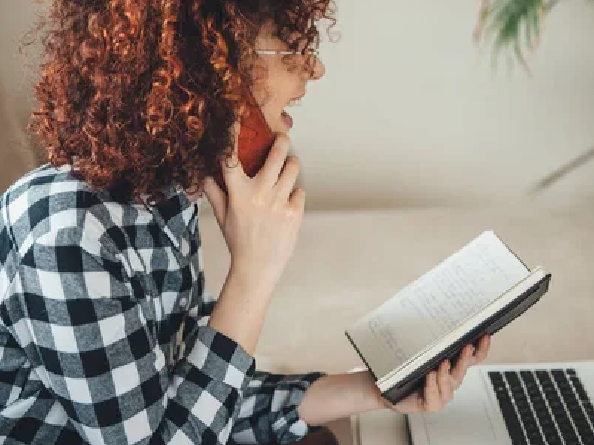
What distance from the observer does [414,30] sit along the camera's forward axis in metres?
2.12

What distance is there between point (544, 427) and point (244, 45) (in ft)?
1.86

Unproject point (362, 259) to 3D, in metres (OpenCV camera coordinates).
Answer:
(0.14, 0.08, 1.78)

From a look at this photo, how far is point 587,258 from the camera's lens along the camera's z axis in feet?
5.79

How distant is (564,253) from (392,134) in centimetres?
64

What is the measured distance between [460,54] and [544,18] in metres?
0.22

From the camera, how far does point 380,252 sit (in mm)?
1809

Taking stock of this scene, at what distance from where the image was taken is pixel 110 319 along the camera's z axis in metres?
0.83

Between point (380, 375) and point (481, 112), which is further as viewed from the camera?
point (481, 112)

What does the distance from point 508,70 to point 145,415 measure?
159 cm

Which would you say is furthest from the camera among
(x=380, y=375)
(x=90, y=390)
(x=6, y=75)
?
(x=6, y=75)

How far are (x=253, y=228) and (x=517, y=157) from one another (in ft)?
4.90

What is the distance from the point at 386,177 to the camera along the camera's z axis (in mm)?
2315

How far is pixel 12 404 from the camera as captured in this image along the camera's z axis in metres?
0.92

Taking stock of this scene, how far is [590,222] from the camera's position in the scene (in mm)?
1955

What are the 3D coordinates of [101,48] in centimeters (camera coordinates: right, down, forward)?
(-19, -17, 85)

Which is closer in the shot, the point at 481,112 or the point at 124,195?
the point at 124,195

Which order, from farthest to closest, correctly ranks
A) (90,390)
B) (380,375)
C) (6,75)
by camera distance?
(6,75), (380,375), (90,390)

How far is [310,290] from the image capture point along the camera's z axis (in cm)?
168

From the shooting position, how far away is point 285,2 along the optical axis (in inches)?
35.2

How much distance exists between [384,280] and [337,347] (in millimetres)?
260

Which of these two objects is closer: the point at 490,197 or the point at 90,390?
the point at 90,390

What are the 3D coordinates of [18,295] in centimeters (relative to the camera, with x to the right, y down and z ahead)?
(-27, 7, 84)
